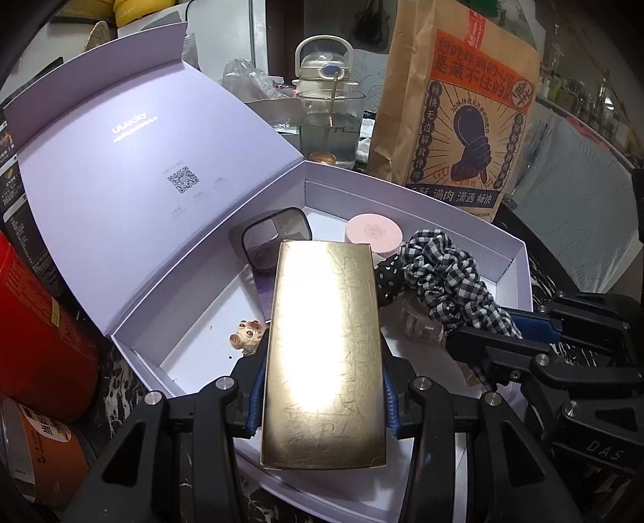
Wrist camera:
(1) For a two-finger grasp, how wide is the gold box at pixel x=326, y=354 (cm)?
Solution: roughly 4.4 centimeters
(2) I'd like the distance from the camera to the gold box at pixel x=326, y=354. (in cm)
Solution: roughly 8.9 centimeters
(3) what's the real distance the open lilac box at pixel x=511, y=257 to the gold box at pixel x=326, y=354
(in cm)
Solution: roughly 19.2 centimeters
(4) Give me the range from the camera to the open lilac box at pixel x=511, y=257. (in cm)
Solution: roughly 17.2 centimeters
